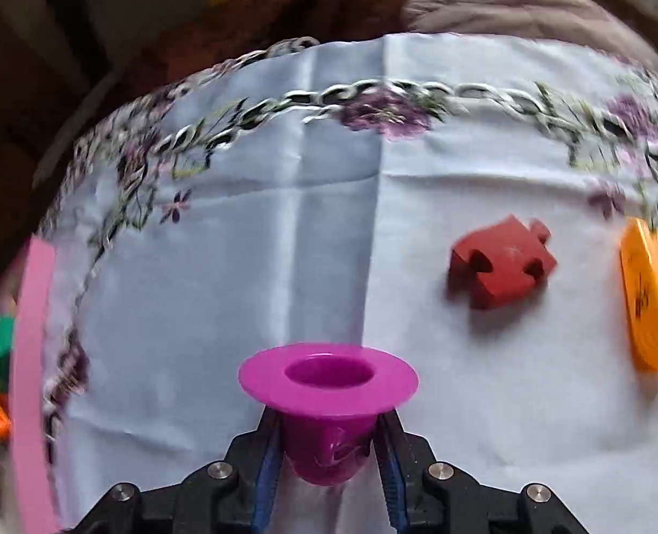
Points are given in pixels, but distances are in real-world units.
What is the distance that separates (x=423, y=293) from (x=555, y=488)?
0.109 meters

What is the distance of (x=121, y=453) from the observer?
14.2 cm

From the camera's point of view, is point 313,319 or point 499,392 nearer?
point 499,392

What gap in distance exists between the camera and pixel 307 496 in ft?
0.377

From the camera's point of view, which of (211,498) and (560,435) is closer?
(211,498)

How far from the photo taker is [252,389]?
0.093 metres

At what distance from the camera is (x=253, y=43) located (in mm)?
460

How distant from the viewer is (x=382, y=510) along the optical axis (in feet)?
0.347

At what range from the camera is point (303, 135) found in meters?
0.226

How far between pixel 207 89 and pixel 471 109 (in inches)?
10.86

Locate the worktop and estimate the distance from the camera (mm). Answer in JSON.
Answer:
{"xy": [233, 246], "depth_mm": 191}

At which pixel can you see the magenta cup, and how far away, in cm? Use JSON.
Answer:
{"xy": [327, 407], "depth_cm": 8.4}

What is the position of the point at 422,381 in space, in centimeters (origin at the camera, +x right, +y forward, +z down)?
(4.0, 13.0, 4.7)

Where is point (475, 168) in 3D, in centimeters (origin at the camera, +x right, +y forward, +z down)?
(8.5, 17.7, -6.1)

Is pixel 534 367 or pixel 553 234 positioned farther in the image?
pixel 553 234

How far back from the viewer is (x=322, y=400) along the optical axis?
87mm

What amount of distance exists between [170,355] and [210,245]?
7.1cm

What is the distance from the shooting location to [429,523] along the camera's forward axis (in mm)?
57
